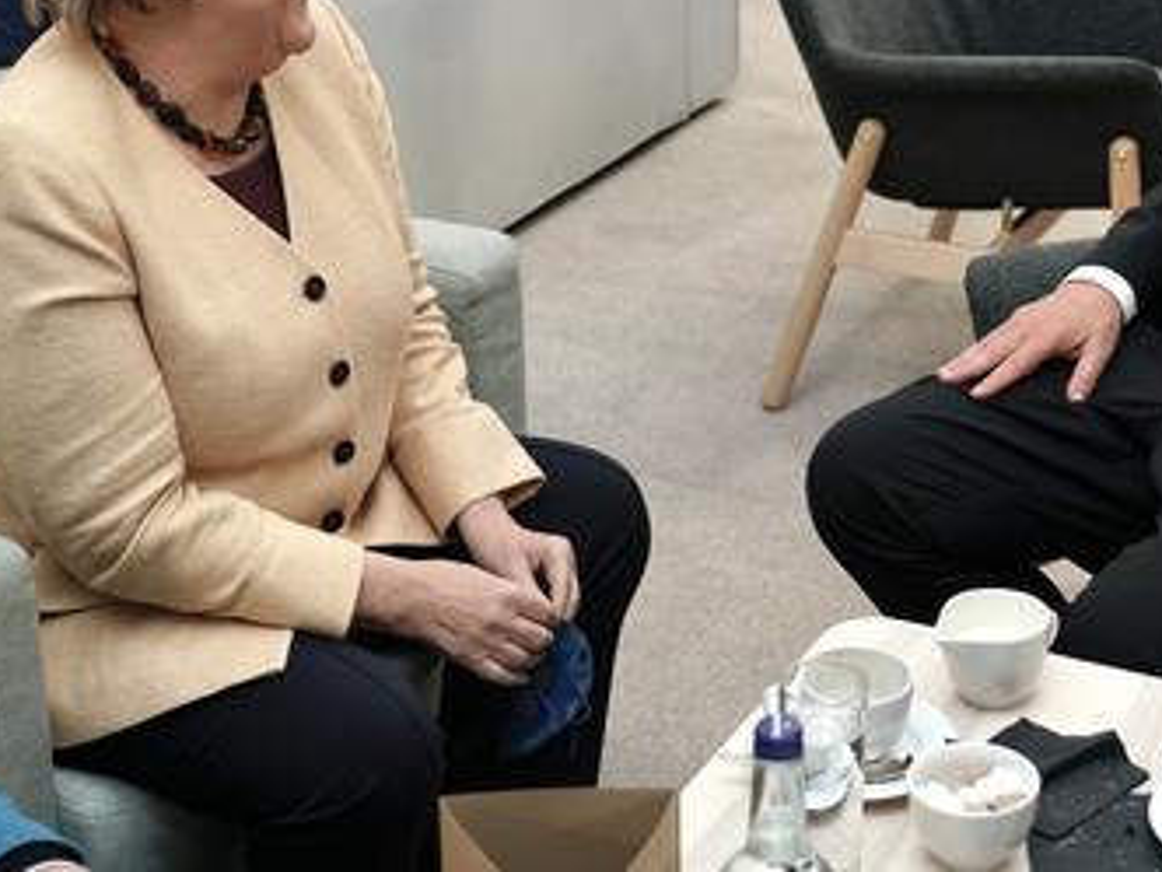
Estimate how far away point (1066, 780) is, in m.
2.033
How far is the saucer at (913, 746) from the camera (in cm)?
206.0
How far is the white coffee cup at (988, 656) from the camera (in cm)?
213.1
